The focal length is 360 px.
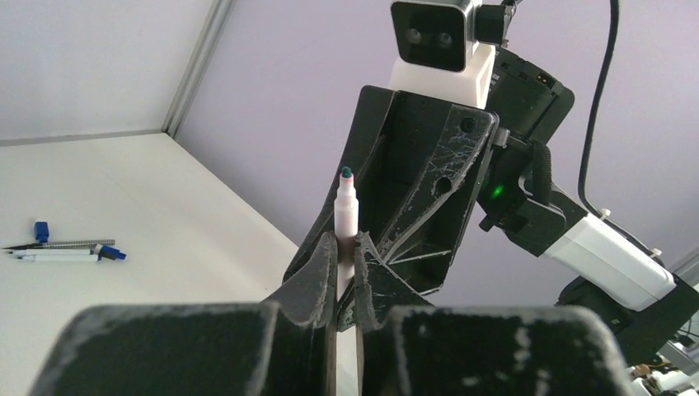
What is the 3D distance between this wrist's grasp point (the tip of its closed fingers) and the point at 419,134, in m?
0.08

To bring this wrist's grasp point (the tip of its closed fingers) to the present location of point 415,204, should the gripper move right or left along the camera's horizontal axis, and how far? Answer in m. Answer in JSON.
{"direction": "right", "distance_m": 0.032}

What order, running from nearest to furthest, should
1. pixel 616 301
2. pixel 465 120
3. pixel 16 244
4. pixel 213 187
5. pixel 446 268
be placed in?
pixel 465 120
pixel 446 268
pixel 616 301
pixel 16 244
pixel 213 187

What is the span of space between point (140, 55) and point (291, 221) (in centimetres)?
46.5

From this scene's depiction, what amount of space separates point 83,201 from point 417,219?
611 mm

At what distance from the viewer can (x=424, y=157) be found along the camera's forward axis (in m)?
0.19

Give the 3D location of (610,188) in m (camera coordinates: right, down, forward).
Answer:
(0.477, -0.020, 0.645)

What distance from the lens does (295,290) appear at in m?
0.09

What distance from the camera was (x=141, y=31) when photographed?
0.66m

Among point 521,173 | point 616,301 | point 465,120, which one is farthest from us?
point 616,301

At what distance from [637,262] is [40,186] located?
2.604 feet

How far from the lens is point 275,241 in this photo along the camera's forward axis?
2.527ft

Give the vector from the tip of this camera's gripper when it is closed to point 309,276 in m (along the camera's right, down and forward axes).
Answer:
(-0.010, 0.003, -0.052)

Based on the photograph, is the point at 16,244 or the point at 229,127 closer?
the point at 16,244

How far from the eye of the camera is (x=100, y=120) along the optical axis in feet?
2.34

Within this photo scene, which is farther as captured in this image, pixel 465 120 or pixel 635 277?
pixel 635 277

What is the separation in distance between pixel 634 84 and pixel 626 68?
3.1 cm

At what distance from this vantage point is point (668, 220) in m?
0.63

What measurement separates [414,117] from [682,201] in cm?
69.5

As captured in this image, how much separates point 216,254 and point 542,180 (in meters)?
0.55

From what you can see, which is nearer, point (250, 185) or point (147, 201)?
point (147, 201)

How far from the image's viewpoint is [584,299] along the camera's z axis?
41.9cm

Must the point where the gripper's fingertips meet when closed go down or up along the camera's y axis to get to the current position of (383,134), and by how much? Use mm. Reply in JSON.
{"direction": "up", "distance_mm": 54}

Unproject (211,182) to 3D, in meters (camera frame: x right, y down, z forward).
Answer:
(-0.317, -0.038, 0.802)

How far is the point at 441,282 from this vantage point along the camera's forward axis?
0.656 feet

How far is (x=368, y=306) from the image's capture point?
0.08 meters

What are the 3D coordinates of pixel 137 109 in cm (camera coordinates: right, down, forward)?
(-47.2, -19.9, 77.5)
